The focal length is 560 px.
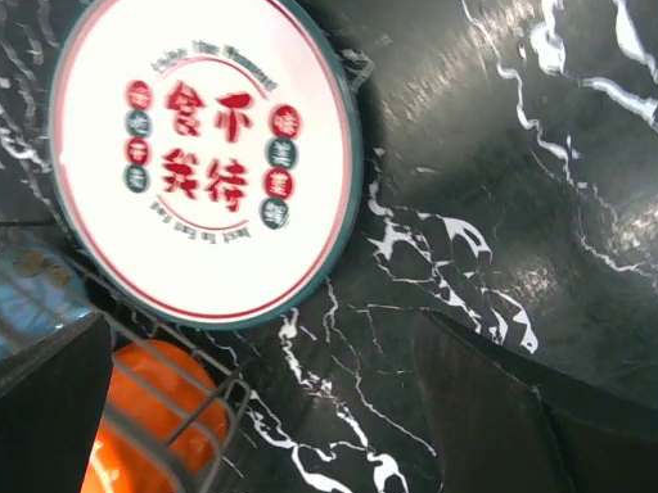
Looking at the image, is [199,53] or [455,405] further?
[199,53]

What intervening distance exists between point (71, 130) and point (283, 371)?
0.642 feet

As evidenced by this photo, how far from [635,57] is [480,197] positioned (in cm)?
8.2

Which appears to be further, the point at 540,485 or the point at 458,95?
the point at 458,95

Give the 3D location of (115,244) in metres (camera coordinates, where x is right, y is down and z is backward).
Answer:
(-0.134, -0.001, -0.337)

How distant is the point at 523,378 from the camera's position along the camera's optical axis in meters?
0.098

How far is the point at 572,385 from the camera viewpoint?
0.096m

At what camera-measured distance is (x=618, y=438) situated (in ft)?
0.220

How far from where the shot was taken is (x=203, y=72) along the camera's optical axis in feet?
0.977

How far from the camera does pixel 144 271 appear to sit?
33.4 cm

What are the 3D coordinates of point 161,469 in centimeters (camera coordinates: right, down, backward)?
(-8.5, 11.2, -27.2)

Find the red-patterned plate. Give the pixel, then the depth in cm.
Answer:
[207, 143], 30.8 cm

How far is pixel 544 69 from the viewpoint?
24.8cm

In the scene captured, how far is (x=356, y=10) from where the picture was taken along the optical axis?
26.8 centimetres

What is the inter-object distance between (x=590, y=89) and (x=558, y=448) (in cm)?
20.5

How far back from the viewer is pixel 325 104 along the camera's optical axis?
0.906 ft

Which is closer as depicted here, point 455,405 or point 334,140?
point 455,405

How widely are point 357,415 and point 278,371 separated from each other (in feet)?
0.177
